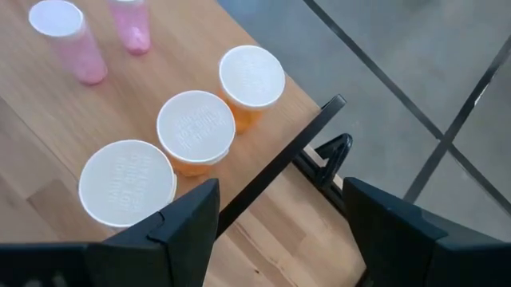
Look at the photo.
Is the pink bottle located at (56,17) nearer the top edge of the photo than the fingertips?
yes
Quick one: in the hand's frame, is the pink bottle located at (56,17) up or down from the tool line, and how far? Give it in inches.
2.9 in up
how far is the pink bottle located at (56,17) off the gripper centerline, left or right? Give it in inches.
5.2 in left
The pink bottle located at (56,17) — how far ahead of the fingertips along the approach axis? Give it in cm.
7.2 cm
